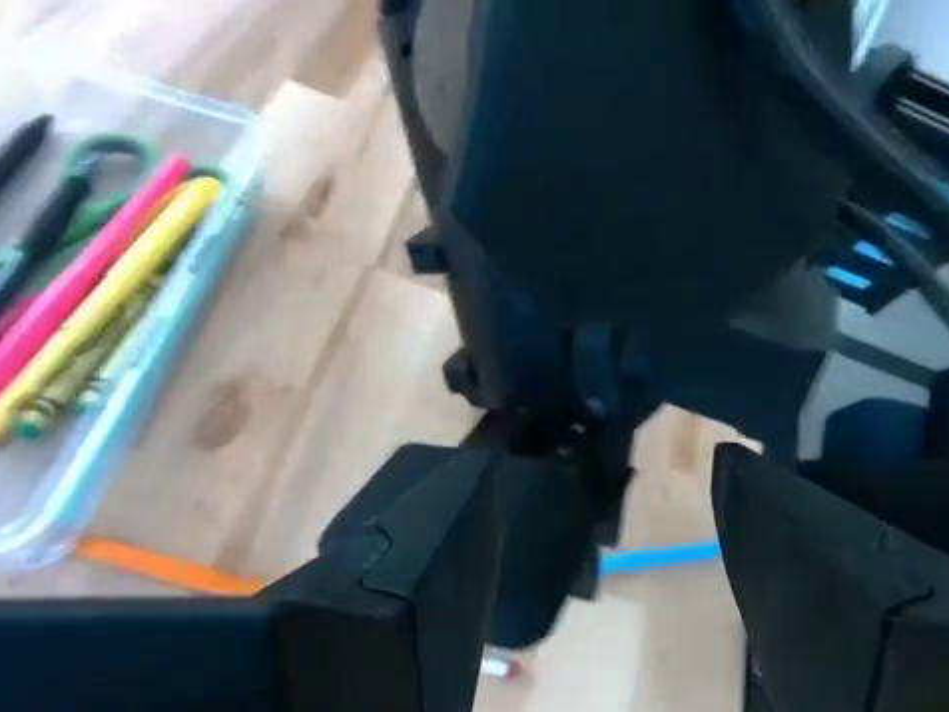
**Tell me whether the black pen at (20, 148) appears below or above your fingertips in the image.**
above

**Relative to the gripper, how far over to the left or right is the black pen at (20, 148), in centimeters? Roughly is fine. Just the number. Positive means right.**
-26

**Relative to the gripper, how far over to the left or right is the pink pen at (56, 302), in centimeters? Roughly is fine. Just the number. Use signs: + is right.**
-21

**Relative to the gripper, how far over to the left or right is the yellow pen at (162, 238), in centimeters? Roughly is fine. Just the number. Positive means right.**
-18

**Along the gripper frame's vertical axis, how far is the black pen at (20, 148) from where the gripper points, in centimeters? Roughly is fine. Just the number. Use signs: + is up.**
5

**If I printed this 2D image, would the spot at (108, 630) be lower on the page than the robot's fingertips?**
yes

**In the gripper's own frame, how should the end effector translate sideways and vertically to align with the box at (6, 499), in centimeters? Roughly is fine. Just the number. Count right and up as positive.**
[-21, -7]

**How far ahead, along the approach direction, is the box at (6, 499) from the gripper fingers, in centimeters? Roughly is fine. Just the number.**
11

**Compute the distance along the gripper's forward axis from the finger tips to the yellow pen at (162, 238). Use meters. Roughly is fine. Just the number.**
0.18

